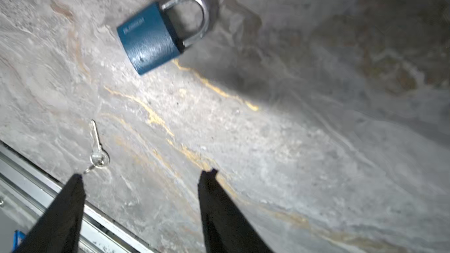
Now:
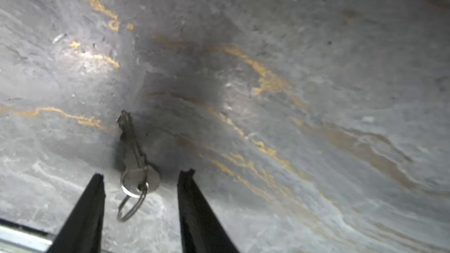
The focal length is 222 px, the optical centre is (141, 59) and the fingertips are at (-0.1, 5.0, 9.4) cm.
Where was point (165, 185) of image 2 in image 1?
[111, 164]
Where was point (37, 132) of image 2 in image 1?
[58, 123]
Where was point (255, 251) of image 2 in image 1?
[159, 219]
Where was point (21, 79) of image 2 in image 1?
[53, 96]
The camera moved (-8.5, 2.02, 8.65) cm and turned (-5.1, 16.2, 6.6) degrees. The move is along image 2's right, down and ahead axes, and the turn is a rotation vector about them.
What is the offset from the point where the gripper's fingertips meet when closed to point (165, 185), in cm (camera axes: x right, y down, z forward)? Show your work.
Same point in image 1: (111, 164)
Lens distortion: small
Corrected for the turn = (111, 164) rotated by (5.1, -16.2, -6.6) degrees = (58, 154)
Parallax in x = 58 - 165 = -107 px
Pixels from centre = 58 - 141 = -83 px
Depth = (focal length × move right - pixels from centre × move ahead) / parallax = (222 × (-8.5) - (-83) × 8.65) / (-107) = (-1887 - (-717.95)) / (-107) = -1169.05 / (-107) = 10.9 cm
Right of the camera ≈ 1.1 cm
Down from the camera ≈ 5.8 cm
From the fingertips = (right, down, depth) - fingertips = (1.1, 5.8, 10.9) - (-0.1, 5.0, 9.4) = (1.2, 0.8, 1.5) cm
Between the fingers? maybe
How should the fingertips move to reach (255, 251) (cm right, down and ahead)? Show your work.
Same point in image 1: (159, 219)
Lens distortion: small
Corrected for the turn = (159, 219) rotated by (5.1, -16.2, -6.6) degrees = (113, 192)
Parallax in x = 113 - 255 = -142 px
Pixels from centre = 113 - 141 = -28 px
Depth = (focal length × move right - pixels from centre × move ahead) / parallax = (222 × (-8.5) - (-28) × 8.65) / (-142) = (-1887 - (-242.2)) / (-142) = -1644.8 / (-142) = 11.6 cm
Right of the camera ≈ 6.0 cm
Down from the camera ≈ 9.4 cm
From the fingertips = (right, down, depth) - fingertips = (6.0, 9.4, 11.6) - (-0.1, 5.0, 9.4) = (6.1, 4.4, 2.2) cm
Between the fingers? no
